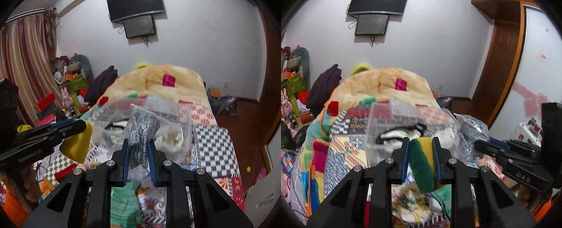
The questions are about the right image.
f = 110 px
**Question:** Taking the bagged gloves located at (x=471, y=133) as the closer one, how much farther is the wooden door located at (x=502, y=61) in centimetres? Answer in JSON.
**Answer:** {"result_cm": 122.2}

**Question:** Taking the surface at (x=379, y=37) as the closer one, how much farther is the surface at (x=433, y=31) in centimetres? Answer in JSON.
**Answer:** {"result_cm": 17.7}

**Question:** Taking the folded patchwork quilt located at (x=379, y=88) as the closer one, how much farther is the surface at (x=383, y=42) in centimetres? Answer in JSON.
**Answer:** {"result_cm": 48.5}

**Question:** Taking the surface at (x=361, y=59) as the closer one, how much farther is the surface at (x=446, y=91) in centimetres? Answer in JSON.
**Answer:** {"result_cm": 85.5}

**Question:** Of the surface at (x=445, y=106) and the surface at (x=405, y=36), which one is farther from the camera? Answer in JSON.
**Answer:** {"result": "surface at (x=445, y=106)"}

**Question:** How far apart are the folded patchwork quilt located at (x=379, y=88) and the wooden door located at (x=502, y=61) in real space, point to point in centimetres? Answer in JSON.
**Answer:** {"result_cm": 205.3}

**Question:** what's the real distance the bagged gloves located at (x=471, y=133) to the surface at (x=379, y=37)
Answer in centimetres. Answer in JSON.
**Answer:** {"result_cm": 147.7}

